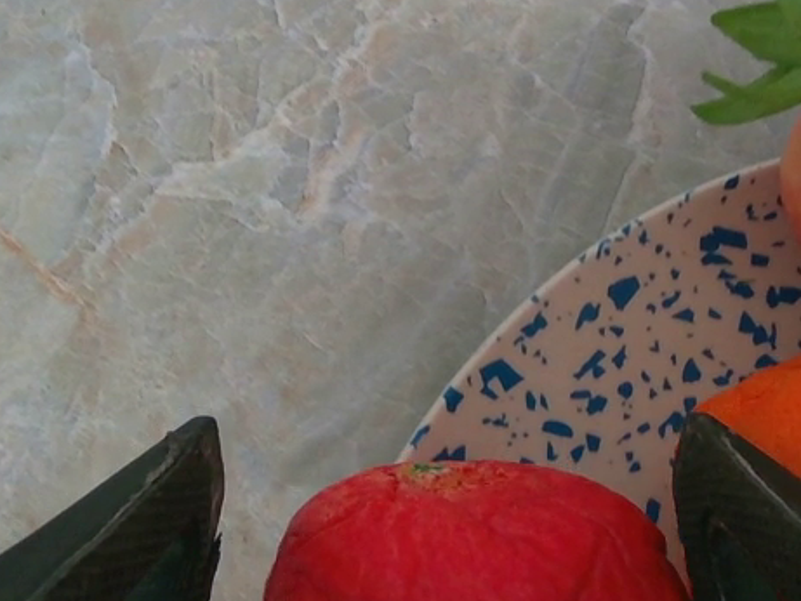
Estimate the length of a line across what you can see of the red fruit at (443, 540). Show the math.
Physical span ≈ 4.4 cm
Edge pixels: (282, 540), (664, 540)
Span in pixels = 664 − 282 = 382 px
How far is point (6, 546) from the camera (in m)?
0.127
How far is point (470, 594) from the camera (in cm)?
6.5
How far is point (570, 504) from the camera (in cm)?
7.4
